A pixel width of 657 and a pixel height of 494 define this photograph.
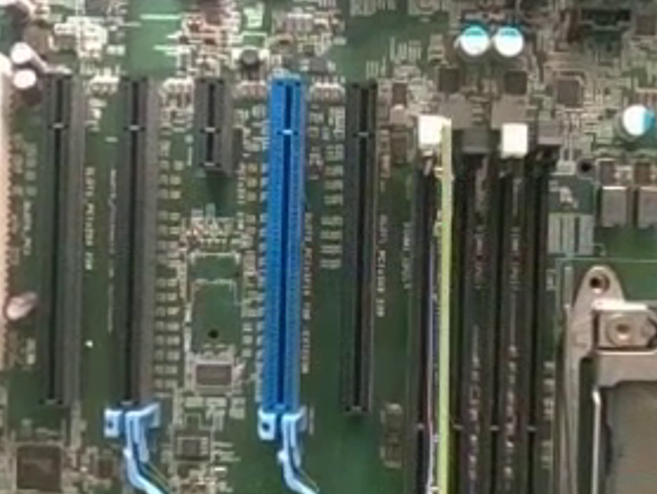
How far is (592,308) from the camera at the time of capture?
25.5 centimetres

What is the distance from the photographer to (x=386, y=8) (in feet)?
0.851

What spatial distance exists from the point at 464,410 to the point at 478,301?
30mm

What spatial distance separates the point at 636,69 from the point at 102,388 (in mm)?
173

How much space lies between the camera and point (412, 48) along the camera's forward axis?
0.850 feet

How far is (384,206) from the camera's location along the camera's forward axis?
258 mm

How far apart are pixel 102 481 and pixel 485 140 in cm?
14.0

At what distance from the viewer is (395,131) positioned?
0.258 m

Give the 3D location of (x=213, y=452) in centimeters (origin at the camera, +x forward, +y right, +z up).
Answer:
(26.0, -3.1, -5.7)

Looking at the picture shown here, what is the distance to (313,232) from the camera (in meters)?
0.259

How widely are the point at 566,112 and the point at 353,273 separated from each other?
74 millimetres

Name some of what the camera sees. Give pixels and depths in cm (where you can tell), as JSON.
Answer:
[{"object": "blue slot strip", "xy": [282, 268], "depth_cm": 25.5}, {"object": "ram", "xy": [443, 339]}]

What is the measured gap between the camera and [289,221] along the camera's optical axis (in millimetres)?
254

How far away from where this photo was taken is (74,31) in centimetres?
26.2

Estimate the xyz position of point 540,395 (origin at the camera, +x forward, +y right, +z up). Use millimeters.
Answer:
(254, 59, -41)
